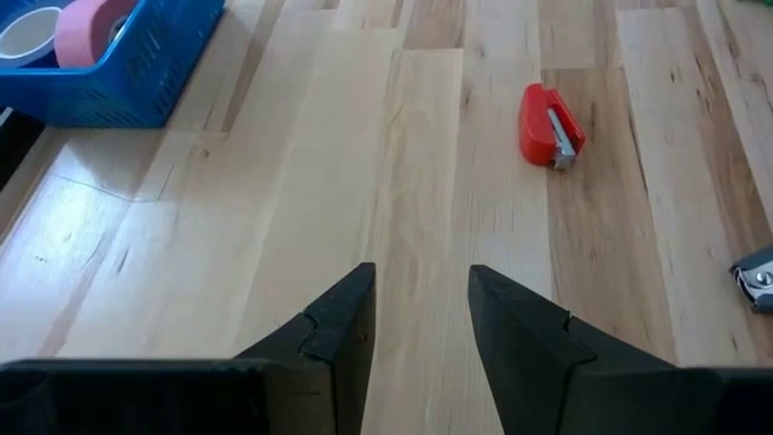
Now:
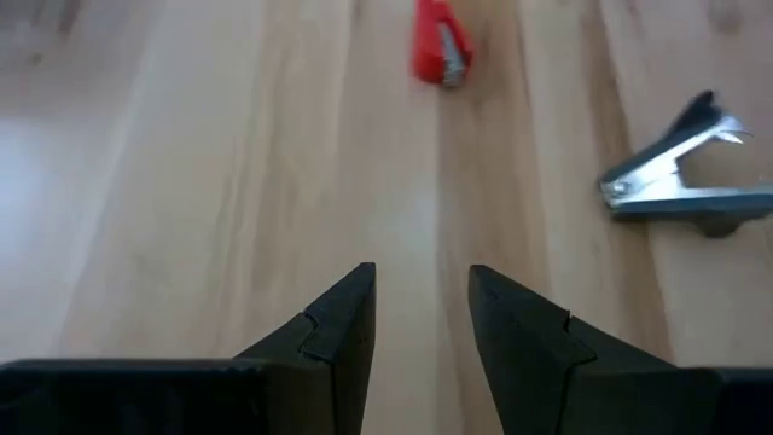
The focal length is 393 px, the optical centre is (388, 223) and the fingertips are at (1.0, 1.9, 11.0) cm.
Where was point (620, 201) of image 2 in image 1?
[762, 292]
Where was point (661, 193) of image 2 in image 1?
out of view
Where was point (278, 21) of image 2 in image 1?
[395, 108]
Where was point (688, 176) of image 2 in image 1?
out of view
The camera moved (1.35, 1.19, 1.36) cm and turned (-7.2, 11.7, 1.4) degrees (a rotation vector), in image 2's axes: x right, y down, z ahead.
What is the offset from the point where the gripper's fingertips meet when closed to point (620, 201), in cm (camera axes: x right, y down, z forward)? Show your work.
In image 1: (762, 292)
Lens distortion: small
With the camera's turn undone = (762, 292) rotated by (7.2, -11.7, -1.4) degrees = (630, 229)
Disparity in y = 229 - 201 = 28 px
Pixels from centre = 229 - 223 = 6 px
Depth = (focal length * move down - pixels from centre * move ahead) / disparity = (393 * 1.19 - 6 * 1.36) / 28 = (467.67 - 8.16) / 28 = 459.51 / 28 = 16.4 cm
Right of the camera = (x - centre x) * depth / focal length = (620 - 388) * 16.4 / 393 = 9.7 cm
Down from the camera = (y - centre y) * depth / focal length = (201 - 223) * 16.4 / 393 = -0.9 cm
Offset = (right, down, depth) - fingertips = (9.7, -0.9, 16.4) - (1.0, 1.9, 11.0) = (8.7, -2.8, 5.4) cm
If I closed now, would that point be between the fingertips? no
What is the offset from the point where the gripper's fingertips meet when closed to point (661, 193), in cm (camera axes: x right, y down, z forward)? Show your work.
In image 1: out of view, so can't triangulate
Depth ~ 15.2 cm
Right of the camera ~ 10.7 cm
Down from the camera ~ -1.1 cm
Offset = (right, down, depth) - fingertips = (10.7, -1.1, 15.2) - (1.0, 1.9, 11.0) = (9.7, -3.0, 4.2) cm
If I closed now, would that point be between the fingertips? no
